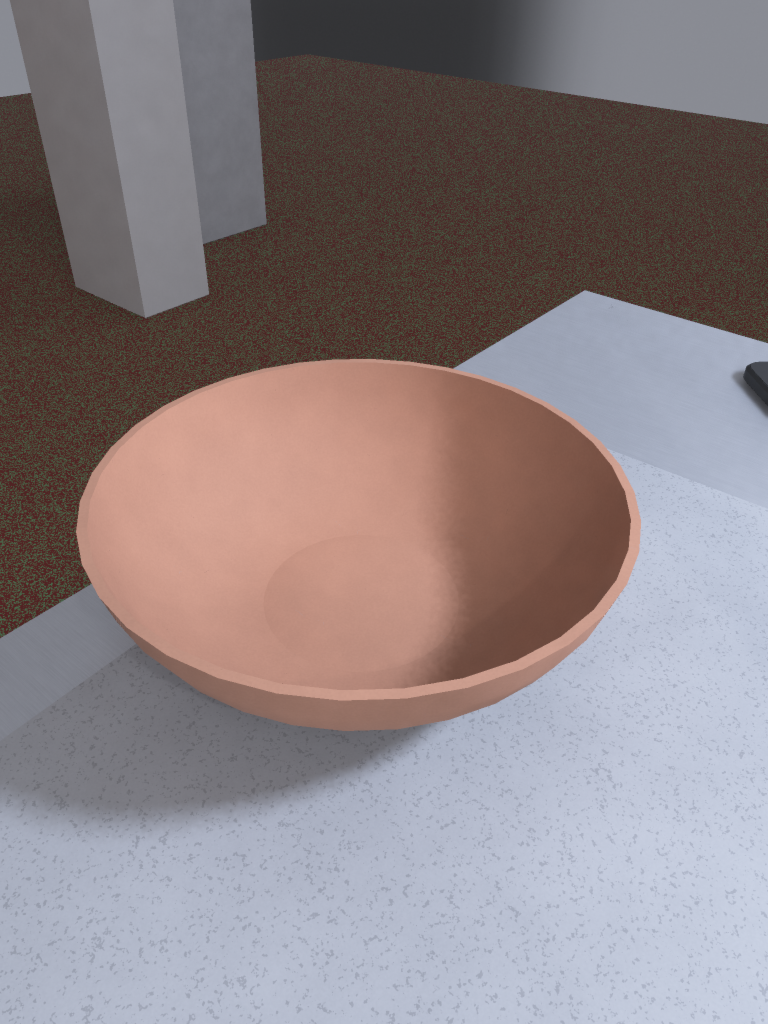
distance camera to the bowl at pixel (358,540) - 303 mm
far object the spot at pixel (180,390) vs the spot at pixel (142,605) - The spot at pixel (180,390)
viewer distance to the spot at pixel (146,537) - 263 mm
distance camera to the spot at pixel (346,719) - 187 mm
